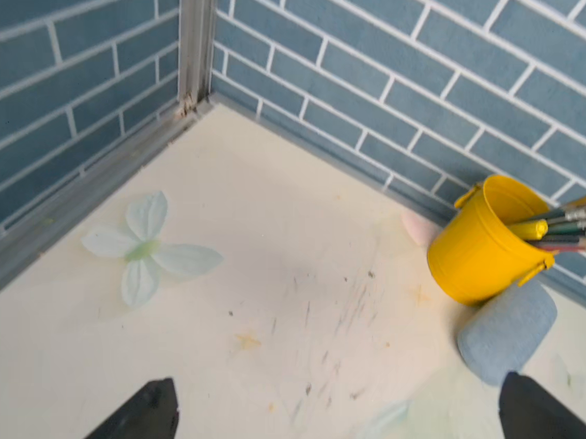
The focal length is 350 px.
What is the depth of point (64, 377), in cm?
25.0
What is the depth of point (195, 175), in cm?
39.6
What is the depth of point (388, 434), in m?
0.301
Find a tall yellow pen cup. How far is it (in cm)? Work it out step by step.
Pixel: (480, 257)
Endpoints: (432, 275), (547, 205)
Apparent size = sqrt((547 - 432)^2 + (275 - 205)^2) = 135 px
Real size ≈ 14.8 cm
Depth = focal length * real size / apparent size = 350 * 14.8 / 135 = 38.4 cm
